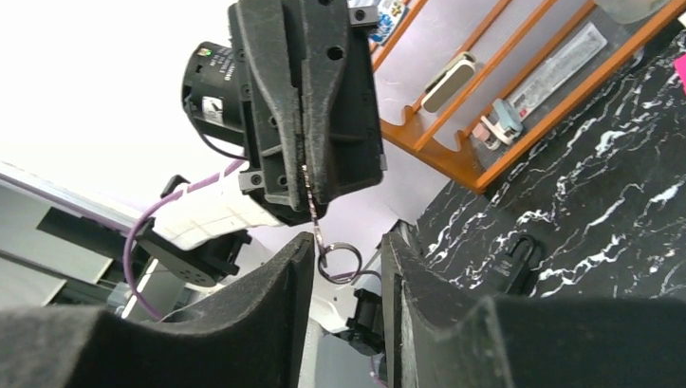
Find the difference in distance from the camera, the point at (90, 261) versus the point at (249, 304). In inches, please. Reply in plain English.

The gap is 118.4 in.

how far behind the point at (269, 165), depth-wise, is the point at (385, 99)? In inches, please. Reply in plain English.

I'd say 23.3 in.

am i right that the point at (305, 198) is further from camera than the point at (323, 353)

no

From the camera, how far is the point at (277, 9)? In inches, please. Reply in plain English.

The point at (277, 9) sits about 7.8 in away.

